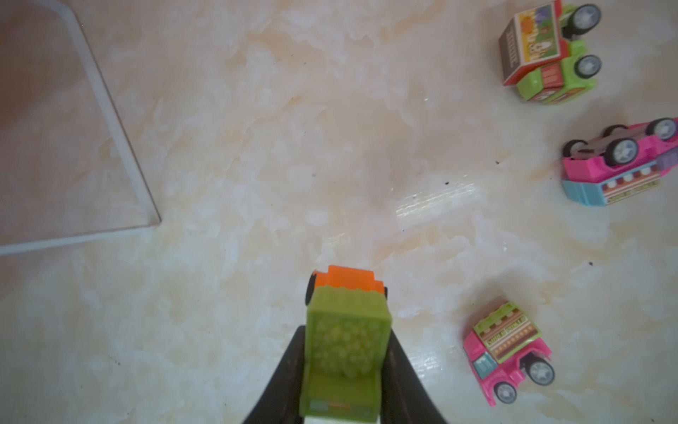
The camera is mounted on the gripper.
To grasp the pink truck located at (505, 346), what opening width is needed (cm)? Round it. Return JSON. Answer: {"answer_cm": 4}
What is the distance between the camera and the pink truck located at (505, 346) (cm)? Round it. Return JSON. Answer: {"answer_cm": 14}
